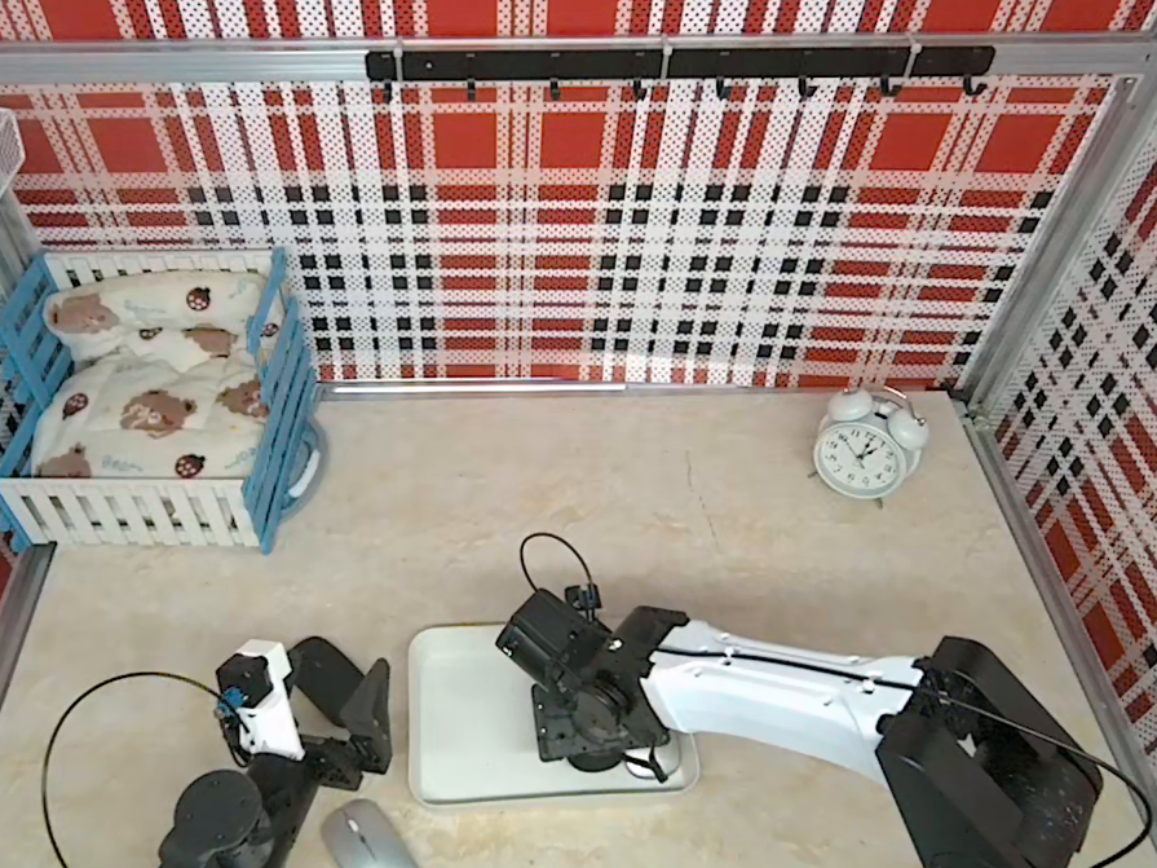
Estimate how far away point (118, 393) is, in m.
1.118
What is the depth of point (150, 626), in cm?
102.3
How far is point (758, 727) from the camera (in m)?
0.585
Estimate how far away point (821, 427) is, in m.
1.107
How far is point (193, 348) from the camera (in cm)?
115.0
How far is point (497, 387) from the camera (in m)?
1.289
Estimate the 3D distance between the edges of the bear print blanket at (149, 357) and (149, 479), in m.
0.178
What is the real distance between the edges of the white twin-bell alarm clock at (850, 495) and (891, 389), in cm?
13.3
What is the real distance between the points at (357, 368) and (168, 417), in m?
0.284
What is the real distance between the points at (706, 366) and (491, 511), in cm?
37.7
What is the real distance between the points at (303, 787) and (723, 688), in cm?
33.6
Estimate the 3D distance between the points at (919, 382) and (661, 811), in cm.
71.6
